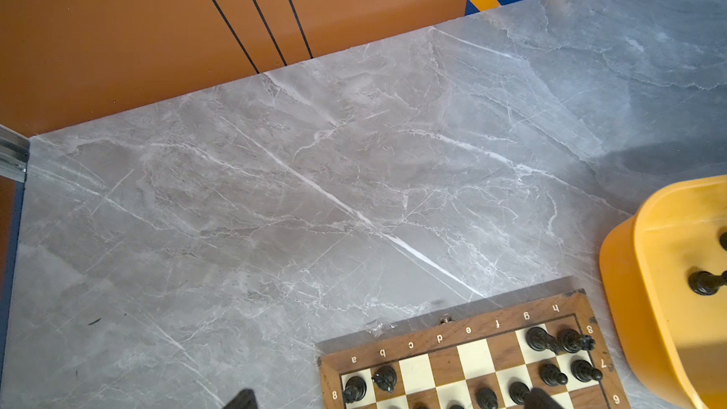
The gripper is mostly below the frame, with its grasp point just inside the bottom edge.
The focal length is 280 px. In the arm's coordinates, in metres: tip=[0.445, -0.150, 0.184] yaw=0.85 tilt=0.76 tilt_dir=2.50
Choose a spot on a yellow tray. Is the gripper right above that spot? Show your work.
Yellow tray: at (721, 362)
Going straight down, the gripper lands at: (402, 364)
Error right in the image ≈ 0.262 m
Error up in the image ≈ 0.001 m
Image right, in the arm's axes = (cos(yaw), sin(yaw)) = (cos(0.85), sin(0.85)) = (0.660, 0.751)
Image up, in the arm's axes = (-sin(yaw), cos(yaw)) = (-0.751, 0.660)
Move = error right · image right + error up · image up = 0.262 · (0.660, 0.751) + 0.001 · (-0.751, 0.660) = (0.172, 0.197) m
Target = tip + move = (0.445, -0.150) + (0.172, 0.197) = (0.617, 0.047) m
Distance to move = √(0.172² + 0.197²) = 0.262 m
Lined up (within 0.02 m)? 0.262 ≥ 0.02, so no
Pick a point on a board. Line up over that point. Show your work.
Board: at (465, 355)
Going straight down, the gripper lands at: (402, 364)
Error right in the image ≈ 0.053 m
Error up in the image ≈ 0.007 m
Image right, in the arm's axes = (cos(yaw), sin(yaw)) = (cos(0.85), sin(0.85)) = (0.660, 0.751)
Image up, in the arm's axes = (-sin(yaw), cos(yaw)) = (-0.751, 0.660)
Move = error right · image right + error up · image up = 0.053 · (0.660, 0.751) + 0.007 · (-0.751, 0.660) = (0.030, 0.044) m
Target = tip + move = (0.445, -0.150) + (0.030, 0.044) = (0.475, -0.106) m
Distance to move = √(0.030² + 0.044²) = 0.053 m
Lined up before moving (within 0.02 m)? 0.053 ≥ 0.02, so no
